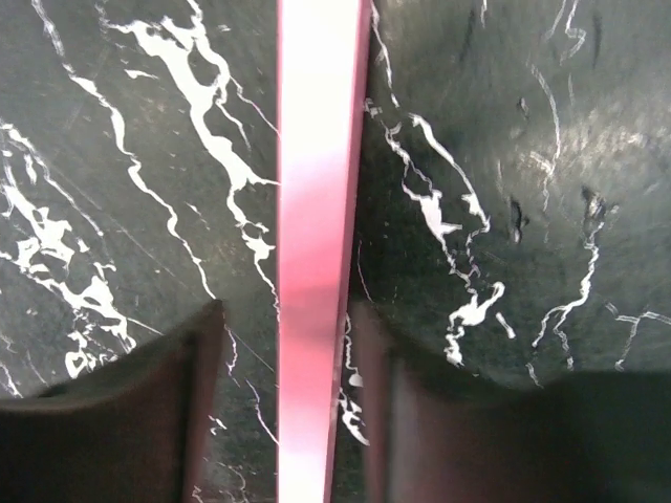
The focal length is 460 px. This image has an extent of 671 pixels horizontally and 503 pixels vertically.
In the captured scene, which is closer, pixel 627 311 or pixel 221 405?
pixel 627 311

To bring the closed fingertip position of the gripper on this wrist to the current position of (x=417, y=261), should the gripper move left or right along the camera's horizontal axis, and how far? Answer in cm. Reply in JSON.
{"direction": "right", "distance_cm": 4.4}

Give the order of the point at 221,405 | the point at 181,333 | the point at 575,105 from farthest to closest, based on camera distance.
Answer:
the point at 221,405 > the point at 575,105 > the point at 181,333

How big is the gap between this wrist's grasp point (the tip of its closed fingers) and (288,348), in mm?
19

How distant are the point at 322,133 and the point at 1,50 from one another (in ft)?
0.424

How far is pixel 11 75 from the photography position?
16.2cm

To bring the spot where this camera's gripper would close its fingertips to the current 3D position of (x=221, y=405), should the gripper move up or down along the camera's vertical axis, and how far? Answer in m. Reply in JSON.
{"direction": "down", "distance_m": 0.055}

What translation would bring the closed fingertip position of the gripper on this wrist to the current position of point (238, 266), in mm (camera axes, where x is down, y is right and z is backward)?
(-13, -23, -29)

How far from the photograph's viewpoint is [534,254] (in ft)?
0.491

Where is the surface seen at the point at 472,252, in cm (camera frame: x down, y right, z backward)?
(0.0, 4.5, -15.4)

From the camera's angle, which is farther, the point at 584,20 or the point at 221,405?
the point at 221,405

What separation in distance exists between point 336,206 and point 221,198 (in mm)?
53

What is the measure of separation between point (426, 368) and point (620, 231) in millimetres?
91

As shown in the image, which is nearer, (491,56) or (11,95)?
(491,56)

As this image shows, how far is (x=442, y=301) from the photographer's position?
16.5cm

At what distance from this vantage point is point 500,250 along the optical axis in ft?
0.498

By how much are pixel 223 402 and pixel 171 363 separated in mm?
136

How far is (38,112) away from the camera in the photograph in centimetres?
16.6

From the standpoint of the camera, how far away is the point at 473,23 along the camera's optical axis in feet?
0.410

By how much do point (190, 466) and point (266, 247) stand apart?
8.7cm

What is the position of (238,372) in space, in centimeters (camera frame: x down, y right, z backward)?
(5.5, -4.4, -20.3)

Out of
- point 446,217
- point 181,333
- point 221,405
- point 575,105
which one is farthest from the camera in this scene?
point 221,405

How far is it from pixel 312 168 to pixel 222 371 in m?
0.118

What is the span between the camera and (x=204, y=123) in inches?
6.06

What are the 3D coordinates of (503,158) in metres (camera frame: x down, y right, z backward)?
(-0.028, 0.050, -0.139)

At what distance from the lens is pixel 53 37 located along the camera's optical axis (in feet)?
0.499

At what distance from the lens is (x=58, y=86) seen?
0.160 m
